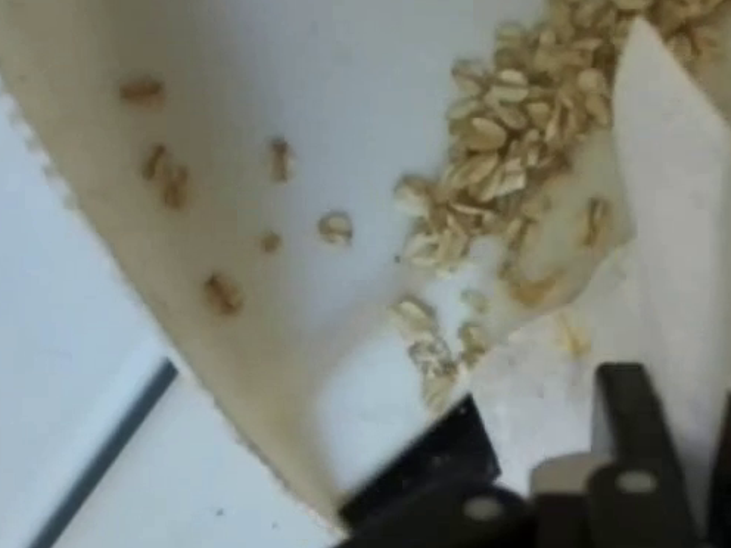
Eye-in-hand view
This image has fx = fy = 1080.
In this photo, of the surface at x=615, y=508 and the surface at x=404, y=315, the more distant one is the surface at x=404, y=315.
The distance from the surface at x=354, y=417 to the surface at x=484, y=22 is 8.5 cm.
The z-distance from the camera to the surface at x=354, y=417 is 21.4 cm.
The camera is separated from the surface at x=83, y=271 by 22.0 cm.
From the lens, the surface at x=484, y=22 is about 22.2 cm away.
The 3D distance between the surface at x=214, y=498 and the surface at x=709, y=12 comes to 14.0 cm.
